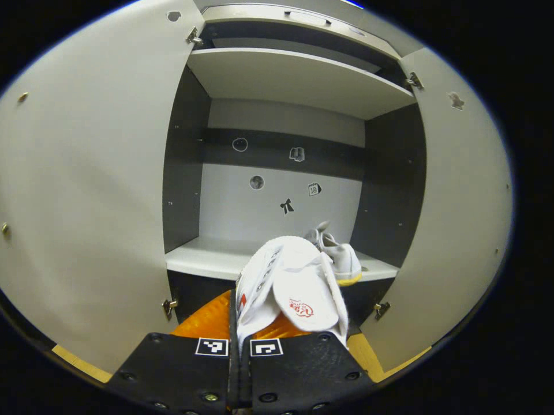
Of the two, pixel column 284, row 346 and the shelved shoe seen at column 340, row 256, the farther is the shelved shoe seen at column 340, row 256.
Measured in 3D, the distance from pixel column 234, row 227 to the shelved shoe seen at column 340, row 256 is 365 millimeters.
In this image, the depth of pixel column 340, row 153 is roughly 497 millimeters.
Pixel column 119, row 224 sits 135 millimeters from the camera.
The vector from pixel column 210, row 178 to pixel column 284, row 346 has a length of 494 millimeters.
